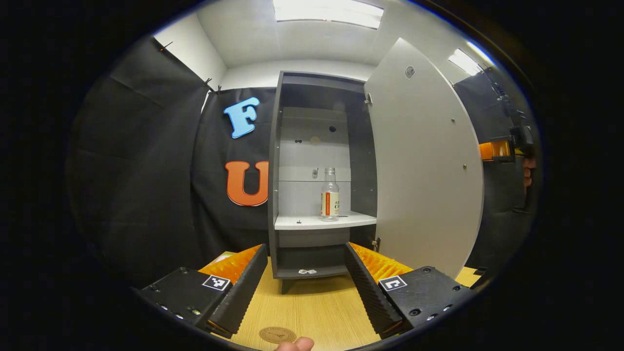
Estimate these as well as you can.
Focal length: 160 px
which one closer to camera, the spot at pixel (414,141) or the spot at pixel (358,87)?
the spot at pixel (414,141)
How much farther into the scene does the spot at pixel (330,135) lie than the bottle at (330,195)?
9.5 inches
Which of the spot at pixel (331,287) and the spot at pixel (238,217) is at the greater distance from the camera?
the spot at pixel (238,217)
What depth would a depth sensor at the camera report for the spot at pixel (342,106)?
26.6 inches
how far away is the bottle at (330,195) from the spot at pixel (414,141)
12.0 inches
